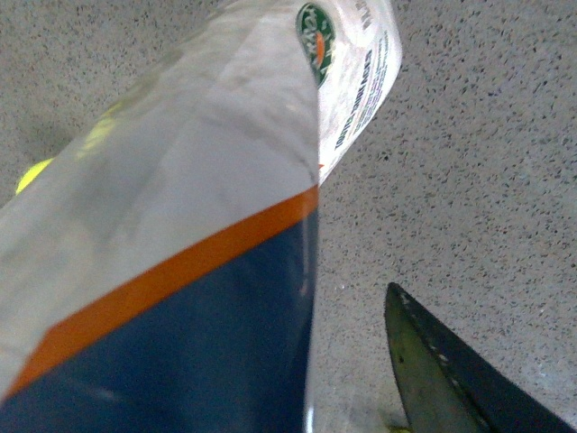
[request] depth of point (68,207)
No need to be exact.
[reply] 7 centimeters.
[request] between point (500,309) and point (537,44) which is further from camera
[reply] Point (500,309).
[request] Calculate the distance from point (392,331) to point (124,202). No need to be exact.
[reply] 7 centimeters.
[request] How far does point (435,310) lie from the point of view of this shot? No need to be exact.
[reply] 27 centimeters.
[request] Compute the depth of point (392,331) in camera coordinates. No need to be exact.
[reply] 10 centimeters.
